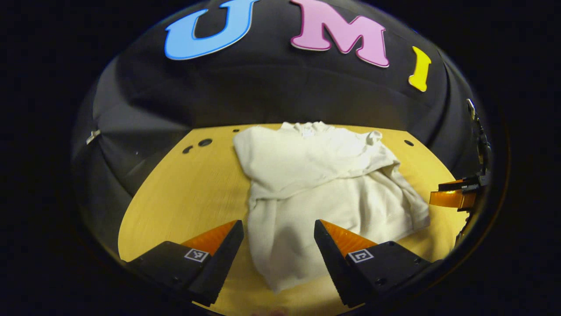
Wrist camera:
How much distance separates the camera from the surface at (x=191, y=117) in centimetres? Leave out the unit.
45.5

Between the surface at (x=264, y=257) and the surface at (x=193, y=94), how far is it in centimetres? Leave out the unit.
54.2

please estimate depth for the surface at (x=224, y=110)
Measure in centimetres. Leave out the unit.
44.8

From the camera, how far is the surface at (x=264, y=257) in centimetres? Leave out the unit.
15.5

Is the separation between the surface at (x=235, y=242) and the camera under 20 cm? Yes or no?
yes

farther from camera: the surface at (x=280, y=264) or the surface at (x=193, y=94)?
surface at (x=193, y=94)

